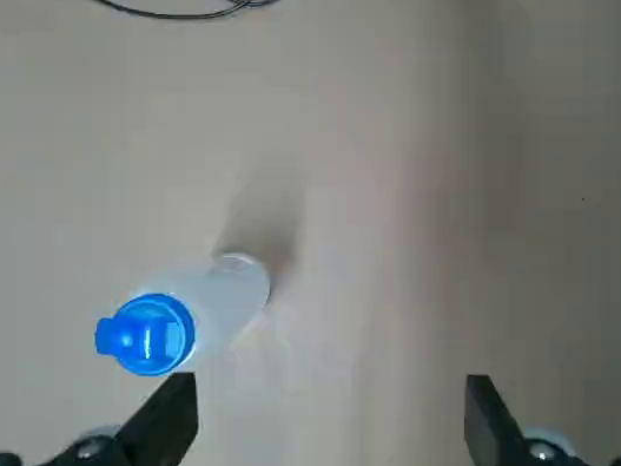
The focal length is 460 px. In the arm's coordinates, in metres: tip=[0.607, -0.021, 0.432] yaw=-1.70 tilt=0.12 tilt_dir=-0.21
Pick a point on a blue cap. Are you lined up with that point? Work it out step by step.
Blue cap: pixel (150, 335)
Where the gripper would land: (354, 269)
Error right in the picture ≈ -0.149 m
Error up in the picture ≈ -0.027 m
Picture right, in the arm's axes = (cos(yaw), sin(yaw)) = (cos(-1.70), sin(-1.70)) = (-0.129, -0.992)
Picture up, in the arm's axes = (-sin(yaw), cos(yaw)) = (0.992, -0.129)
Move = error right · picture right + error up · picture up = -0.149 · (-0.129, -0.992) + (-0.027) · (0.992, -0.129) = (-0.008, 0.151) m
New position = tip + move = (0.607, -0.021) + (-0.008, 0.151) = (0.599, 0.130) m
Distance to move = √((-0.008)² + 0.151²) = 0.151 m
Lined up (within 0.02 m)? 0.151 ≥ 0.02, so no
